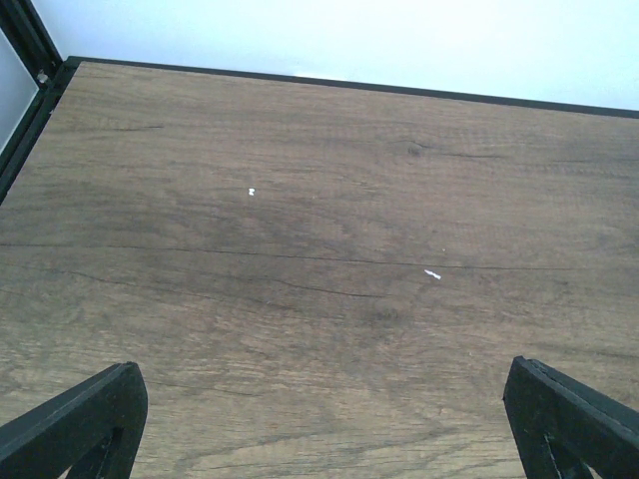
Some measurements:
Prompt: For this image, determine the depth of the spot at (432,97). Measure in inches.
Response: It's 18.5 inches away.

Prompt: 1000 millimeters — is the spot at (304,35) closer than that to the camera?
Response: yes

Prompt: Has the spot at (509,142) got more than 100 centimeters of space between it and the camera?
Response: no

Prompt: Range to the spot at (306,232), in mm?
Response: Roughly 354 millimeters from the viewpoint.

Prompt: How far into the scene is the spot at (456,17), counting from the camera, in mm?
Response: It's 413 millimeters away.

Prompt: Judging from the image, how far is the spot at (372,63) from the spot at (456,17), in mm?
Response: Approximately 102 millimeters.

